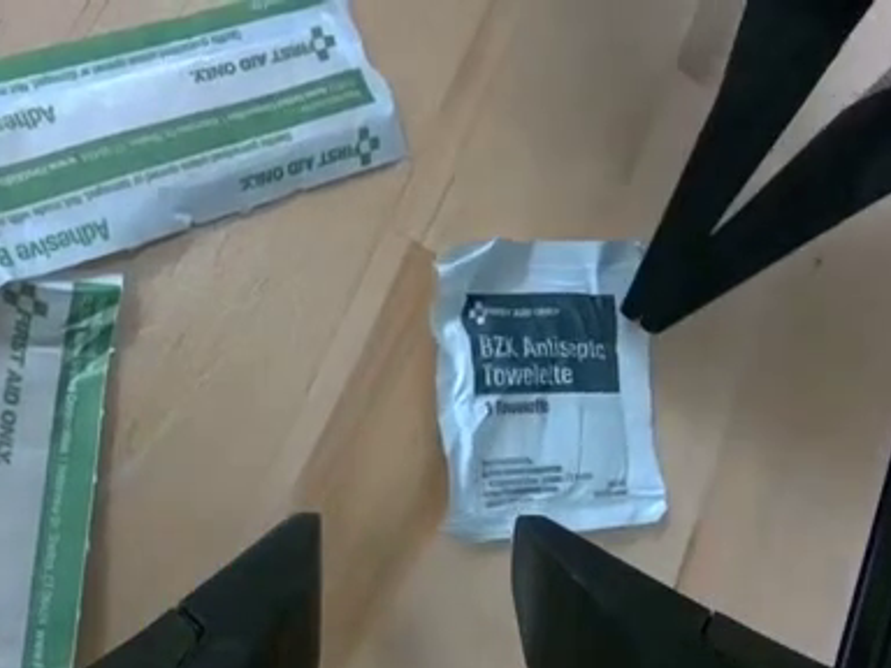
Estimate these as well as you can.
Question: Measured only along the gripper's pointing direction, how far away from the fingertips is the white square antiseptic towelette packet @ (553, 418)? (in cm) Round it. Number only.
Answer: 4

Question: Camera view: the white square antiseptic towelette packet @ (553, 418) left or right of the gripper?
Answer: right

